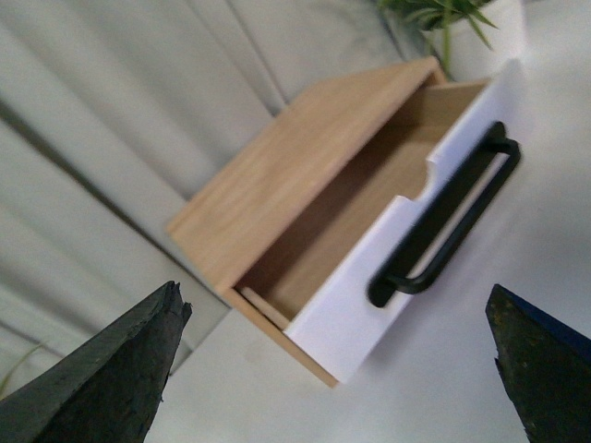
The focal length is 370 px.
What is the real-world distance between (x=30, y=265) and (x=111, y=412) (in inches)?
21.37

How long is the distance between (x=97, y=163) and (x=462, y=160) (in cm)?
44.9

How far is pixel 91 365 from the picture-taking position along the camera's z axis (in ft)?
0.218

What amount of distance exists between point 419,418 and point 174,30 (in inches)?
22.26

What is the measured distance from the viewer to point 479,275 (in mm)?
430

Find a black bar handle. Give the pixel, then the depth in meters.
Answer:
(467, 223), 0.284 meters

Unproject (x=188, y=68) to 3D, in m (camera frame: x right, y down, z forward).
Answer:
(-0.156, -0.231, 0.536)

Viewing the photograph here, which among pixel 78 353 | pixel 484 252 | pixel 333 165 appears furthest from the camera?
pixel 484 252

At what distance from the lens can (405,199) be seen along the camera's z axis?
28.8 centimetres

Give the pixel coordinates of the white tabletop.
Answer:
(443,369)

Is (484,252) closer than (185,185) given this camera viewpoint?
Yes

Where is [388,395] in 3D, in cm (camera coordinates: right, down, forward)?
(9.9, 18.1, 39.3)

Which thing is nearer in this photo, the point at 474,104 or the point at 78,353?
the point at 78,353

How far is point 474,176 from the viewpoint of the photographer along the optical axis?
313mm

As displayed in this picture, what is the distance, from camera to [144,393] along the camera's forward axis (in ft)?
0.264

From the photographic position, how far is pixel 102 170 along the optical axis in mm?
500

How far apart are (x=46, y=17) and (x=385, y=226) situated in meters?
0.465

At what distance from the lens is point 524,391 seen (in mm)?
84

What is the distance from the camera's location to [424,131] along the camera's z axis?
1.514ft
